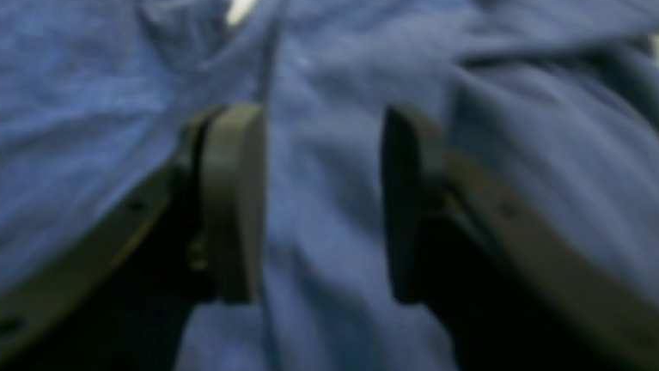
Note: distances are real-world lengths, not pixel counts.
pixel [277, 368] ↔ pixel [211, 8] distance ... 174 millimeters
pixel [466, 33] / pixel [372, 281] distance ... 148 millimeters
Distance (pixel [273, 67], pixel [302, 289]) ... 107 millimeters
distance from camera to pixel [5, 268] ... 181 millimeters
closer to viewer pixel [302, 289] vs pixel [466, 33] ... pixel [302, 289]
pixel [273, 67] depth from viewpoint ... 227 millimeters
closer to viewer pixel [211, 8] vs pixel [277, 368] ... pixel [277, 368]
pixel [372, 281] camera range ... 198 millimeters
